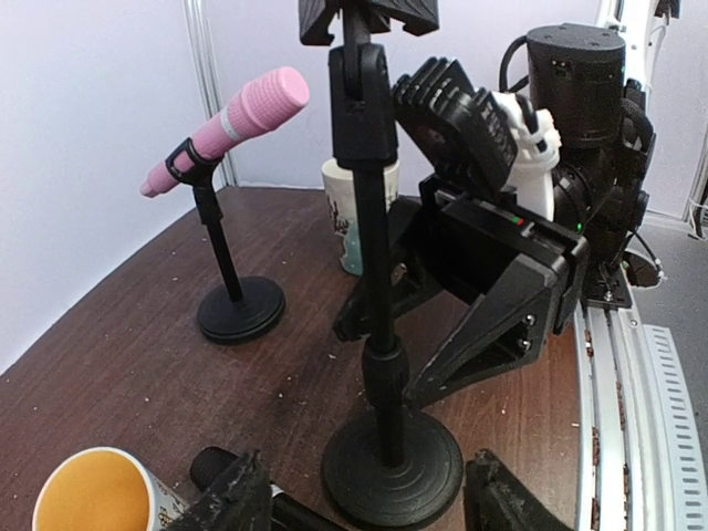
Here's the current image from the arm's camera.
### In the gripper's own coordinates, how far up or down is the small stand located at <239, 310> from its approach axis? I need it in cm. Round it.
12 down

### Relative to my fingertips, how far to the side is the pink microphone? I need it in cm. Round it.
7 to the left

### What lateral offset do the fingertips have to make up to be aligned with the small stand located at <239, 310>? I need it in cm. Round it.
15 to the left

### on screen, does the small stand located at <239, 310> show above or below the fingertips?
above

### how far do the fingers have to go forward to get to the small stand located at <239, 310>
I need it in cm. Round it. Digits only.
30

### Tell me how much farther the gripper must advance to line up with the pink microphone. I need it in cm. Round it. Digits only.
21

